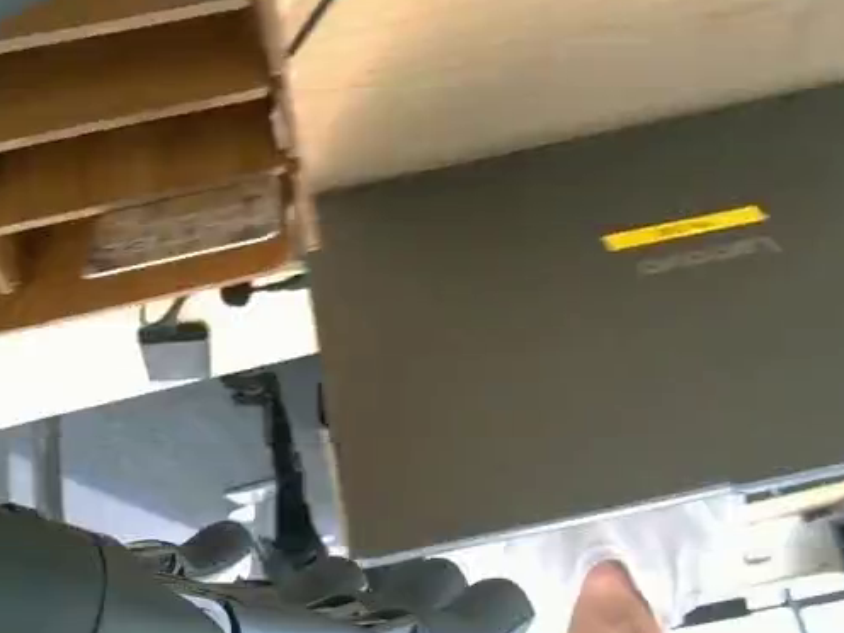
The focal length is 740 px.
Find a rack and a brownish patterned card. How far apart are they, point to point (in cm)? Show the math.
Rack: pixel (57, 130), depth ~ 20.9 cm
Brownish patterned card: pixel (186, 225), depth ~ 21.2 cm
Gap in the image plane ~ 4.5 cm
Depth gap = 21.2 - 20.9 = 0.3 cm
Total distance = sqrt(gap in the image plane**2 + depth gap**2) = sqrt(4.5**2 + 0.3**2) = 4.5 cm
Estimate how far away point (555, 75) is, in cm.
37.5
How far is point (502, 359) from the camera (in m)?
0.30
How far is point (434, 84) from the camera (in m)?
0.37
